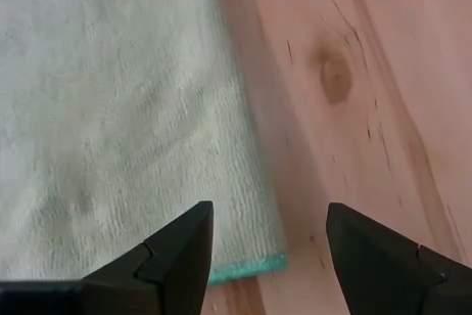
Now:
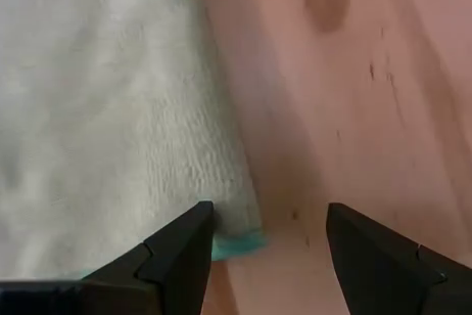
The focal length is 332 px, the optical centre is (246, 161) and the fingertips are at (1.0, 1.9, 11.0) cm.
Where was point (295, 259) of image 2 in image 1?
[312, 277]
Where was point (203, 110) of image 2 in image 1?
[248, 160]
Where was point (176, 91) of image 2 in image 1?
[227, 145]
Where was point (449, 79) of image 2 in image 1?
[424, 142]
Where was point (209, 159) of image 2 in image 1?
[251, 195]
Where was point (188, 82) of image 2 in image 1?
[237, 139]
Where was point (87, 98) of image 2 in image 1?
[151, 146]
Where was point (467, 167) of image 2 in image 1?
[440, 211]
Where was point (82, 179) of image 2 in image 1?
[145, 209]
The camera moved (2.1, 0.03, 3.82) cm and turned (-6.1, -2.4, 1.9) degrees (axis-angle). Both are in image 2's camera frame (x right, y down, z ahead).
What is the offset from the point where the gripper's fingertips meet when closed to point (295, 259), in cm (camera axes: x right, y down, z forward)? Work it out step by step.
Same point in image 1: (312, 277)
Lens distortion: small
Without the rotation = (312, 277) rotated by (6.1, 2.4, -1.9) degrees = (328, 237)
Disparity in x = 328 - 295 = 33 px
Pixels from centre = 328 - 246 = 82 px
Depth = (focal length · move right - pixels from centre · move ahead) / disparity = (332 · 2.1 - 82 · 3.82) / 33 = (697.2 - 313.24) / 33 = 383.96 / 33 = 11.6 cm
Right of the camera = (x - centre x) · depth / focal length = (295 - 246) · 11.6 / 332 = 1.7 cm
Down from the camera = (y - centre y) · depth / focal length = (259 - 161) · 11.6 / 332 = 3.4 cm
From the fingertips = (right, down, depth) - fingertips = (1.7, 3.4, 11.6) - (1.0, 1.9, 11.0) = (0.7, 1.5, 0.6) cm
Would closing now pinch that exact spot? maybe
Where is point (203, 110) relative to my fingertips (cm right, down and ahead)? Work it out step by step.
Same point in image 1: (248, 160)
Lens distortion: small
Without the rotation = (248, 160) rotated by (6.1, 2.4, -1.9) degrees = (261, 124)
Disparity in x = 261 - 203 = 58 px
Pixels from centre = 261 - 246 = 15 px
Depth = (focal length · move right - pixels from centre · move ahead) / disparity = (332 · 2.1 - 15 · 3.82) / 58 = (697.2 - 57.3) / 58 = 639.9 / 58 = 11.0 cm
Right of the camera = (x - centre x) · depth / focal length = (203 - 246) · 11.0 / 332 = -1.4 cm
Down from the camera = (y - centre y) · depth / focal length = (110 - 161) · 11.0 / 332 = -1.7 cm
From the fingertips = (right, down, depth) - fingertips = (-1.4, -1.7, 11.0) - (1.0, 1.9, 11.0) = (-2.4, -3.6, 0.0) cm
Would closing now pinch that exact spot? no
